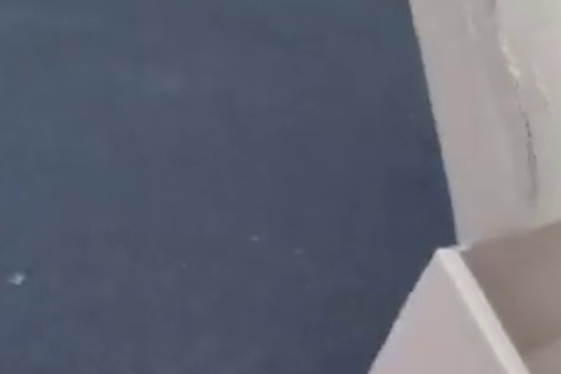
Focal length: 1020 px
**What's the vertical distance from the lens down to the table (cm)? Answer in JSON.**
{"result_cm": 28.8}

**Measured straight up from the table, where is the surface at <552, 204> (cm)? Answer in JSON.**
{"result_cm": 9.3}

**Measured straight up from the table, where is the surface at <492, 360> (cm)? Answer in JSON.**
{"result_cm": 8.7}

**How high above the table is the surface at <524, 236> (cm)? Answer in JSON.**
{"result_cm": 8.5}

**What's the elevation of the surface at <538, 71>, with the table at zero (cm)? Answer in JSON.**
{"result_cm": 11.4}

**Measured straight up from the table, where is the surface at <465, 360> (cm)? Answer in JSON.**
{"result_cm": 7.5}

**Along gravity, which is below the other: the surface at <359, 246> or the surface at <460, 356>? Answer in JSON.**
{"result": "surface at <359, 246>"}

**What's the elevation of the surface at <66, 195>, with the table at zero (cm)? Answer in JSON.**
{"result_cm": 0.0}

